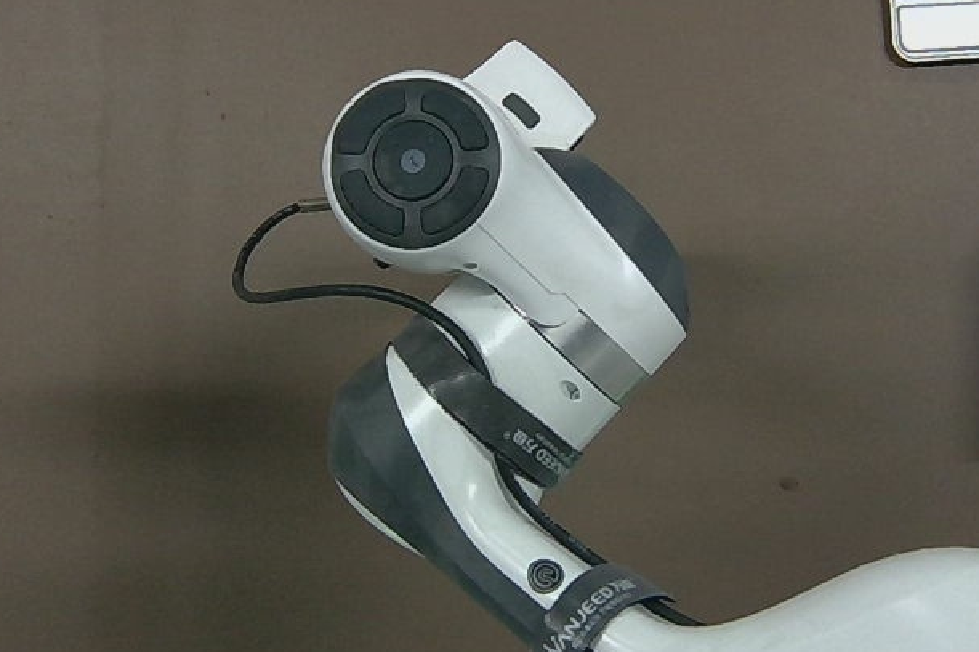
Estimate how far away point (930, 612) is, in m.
0.363
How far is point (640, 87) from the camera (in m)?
0.861
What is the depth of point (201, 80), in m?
0.860
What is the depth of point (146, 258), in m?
0.844
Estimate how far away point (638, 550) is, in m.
0.836
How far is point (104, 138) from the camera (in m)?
0.851
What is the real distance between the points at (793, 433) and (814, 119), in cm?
24.4
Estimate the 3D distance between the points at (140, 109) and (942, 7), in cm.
63.4
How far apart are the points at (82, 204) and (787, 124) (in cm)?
55.1
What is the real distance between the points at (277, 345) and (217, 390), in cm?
5.7
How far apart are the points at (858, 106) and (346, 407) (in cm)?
53.5
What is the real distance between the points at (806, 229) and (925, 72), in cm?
15.8
